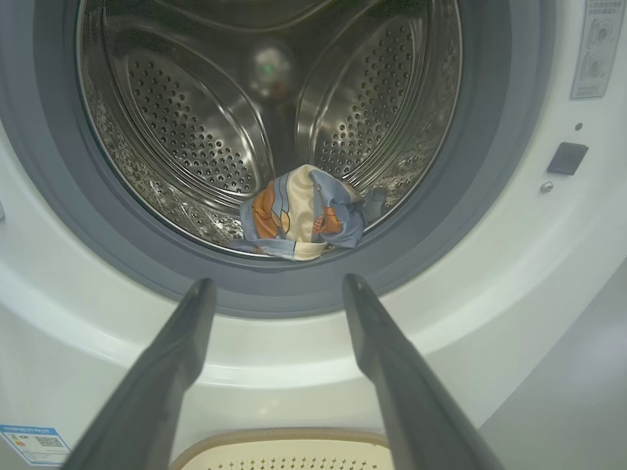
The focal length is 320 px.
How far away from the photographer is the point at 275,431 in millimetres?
351

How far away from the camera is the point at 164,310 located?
263 millimetres

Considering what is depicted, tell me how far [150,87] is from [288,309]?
1.437ft

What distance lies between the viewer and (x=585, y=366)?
2.320 ft

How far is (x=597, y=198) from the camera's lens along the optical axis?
24.3 centimetres

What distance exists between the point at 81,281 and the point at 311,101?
42.5 cm

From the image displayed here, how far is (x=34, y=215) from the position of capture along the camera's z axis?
20.5cm

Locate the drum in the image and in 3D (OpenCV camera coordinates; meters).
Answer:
(183, 130), at (-0.219, -0.177, 0.533)

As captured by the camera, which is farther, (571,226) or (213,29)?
(213,29)

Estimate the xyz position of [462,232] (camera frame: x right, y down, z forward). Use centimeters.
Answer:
(11.7, -0.1, 26.0)

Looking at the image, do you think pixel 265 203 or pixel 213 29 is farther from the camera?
pixel 213 29

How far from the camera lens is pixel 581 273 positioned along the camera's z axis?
0.275m

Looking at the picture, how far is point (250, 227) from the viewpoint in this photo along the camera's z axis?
0.372 metres

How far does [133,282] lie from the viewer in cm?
24.5

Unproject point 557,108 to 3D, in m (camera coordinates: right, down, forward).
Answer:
(0.157, -0.082, 0.216)

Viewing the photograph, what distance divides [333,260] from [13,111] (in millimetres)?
260

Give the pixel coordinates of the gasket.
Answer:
(275,293)

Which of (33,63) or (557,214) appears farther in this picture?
(557,214)

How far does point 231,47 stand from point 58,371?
18.47 inches
